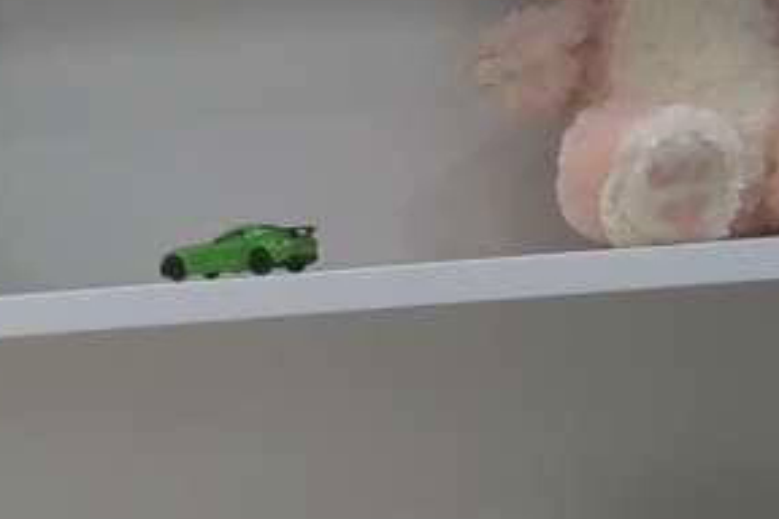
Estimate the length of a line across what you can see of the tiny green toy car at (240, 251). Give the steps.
True size ≈ 7.9 cm
Edges: (164, 258), (318, 244)
Size in the image = √((318 − 164)² + (258 − 244)²) = 155 px
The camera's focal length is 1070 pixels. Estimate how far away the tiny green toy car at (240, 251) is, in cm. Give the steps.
Distance from the camera = focal length × true size / size in the image = 1070 × 7.9 / 155 = 54.5 cm
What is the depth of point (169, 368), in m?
0.714
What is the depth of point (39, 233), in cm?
70.2
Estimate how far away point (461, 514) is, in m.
0.724
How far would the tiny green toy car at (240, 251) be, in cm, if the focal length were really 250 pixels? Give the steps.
Distance from the camera = focal length × true size / size in the image = 250 × 7.9 / 155 = 12.7 cm
